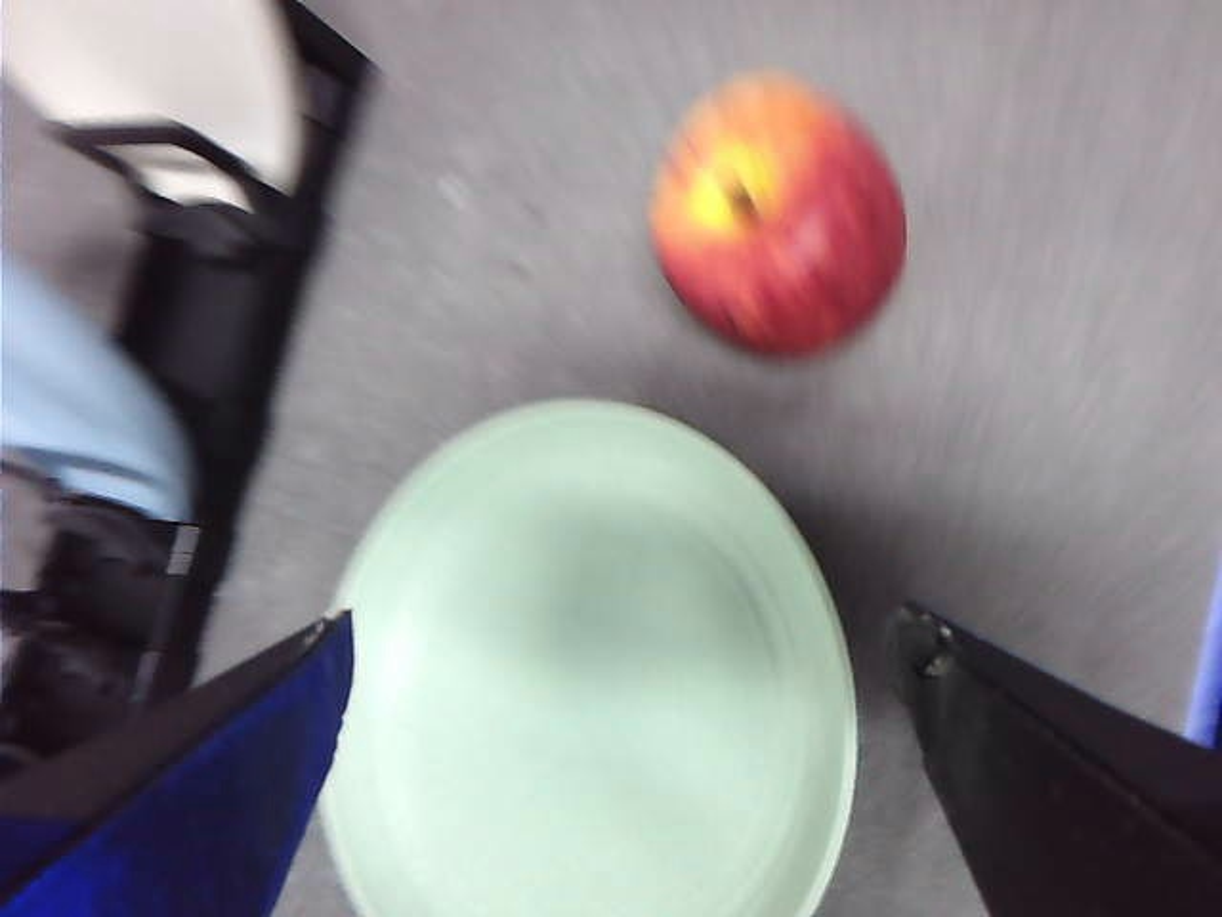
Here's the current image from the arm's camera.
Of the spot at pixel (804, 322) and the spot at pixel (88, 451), the spot at pixel (88, 451) is higher.
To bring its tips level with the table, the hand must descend 6.5 inches.
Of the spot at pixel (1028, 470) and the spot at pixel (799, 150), the spot at pixel (1028, 470) is lower.
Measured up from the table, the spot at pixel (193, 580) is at 0.7 inches.
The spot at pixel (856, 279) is 1.9 inches above the table.
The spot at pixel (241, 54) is 2.5 inches above the table.
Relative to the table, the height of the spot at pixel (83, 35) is 3.1 inches.
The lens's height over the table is 11.2 inches.
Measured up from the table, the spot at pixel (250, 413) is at 0.7 inches.
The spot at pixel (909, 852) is 0.0 inches above the table.
